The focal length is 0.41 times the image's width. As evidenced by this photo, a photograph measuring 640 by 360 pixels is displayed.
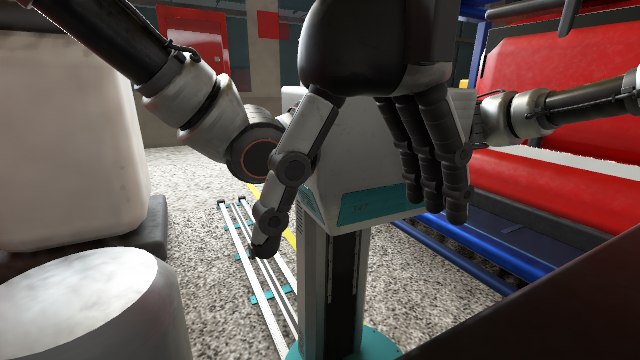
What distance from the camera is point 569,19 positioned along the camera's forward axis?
1.443 meters

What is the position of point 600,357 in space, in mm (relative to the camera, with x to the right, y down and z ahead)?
(307, 194, 300)

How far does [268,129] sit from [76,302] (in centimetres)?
60.8

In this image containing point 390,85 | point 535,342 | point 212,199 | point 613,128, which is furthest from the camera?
point 212,199

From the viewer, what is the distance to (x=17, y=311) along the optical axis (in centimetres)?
57.5

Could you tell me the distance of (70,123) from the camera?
1413 mm

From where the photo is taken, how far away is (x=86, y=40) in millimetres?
275

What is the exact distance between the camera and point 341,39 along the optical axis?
137 millimetres

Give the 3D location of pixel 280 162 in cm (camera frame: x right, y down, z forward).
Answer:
(-2.2, -1.0, 15.5)

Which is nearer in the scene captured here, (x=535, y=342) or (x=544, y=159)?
(x=535, y=342)

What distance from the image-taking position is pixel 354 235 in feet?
2.567

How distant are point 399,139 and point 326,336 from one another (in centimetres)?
82.7

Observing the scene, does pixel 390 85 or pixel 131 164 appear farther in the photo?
pixel 131 164

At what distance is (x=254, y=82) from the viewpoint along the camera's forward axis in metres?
5.356

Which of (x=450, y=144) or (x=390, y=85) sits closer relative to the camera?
(x=390, y=85)

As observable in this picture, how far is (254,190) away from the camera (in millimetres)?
3016

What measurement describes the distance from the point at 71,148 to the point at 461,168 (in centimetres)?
189.2

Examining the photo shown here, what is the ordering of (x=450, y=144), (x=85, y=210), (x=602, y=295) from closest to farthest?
1. (x=450, y=144)
2. (x=602, y=295)
3. (x=85, y=210)

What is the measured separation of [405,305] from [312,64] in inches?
62.95

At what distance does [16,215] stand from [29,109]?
56.1 cm

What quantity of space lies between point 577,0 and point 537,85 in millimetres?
420

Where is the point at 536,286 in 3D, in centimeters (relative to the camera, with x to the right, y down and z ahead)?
(32.0, 15.8, 40.6)

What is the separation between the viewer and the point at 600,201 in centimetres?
135.0
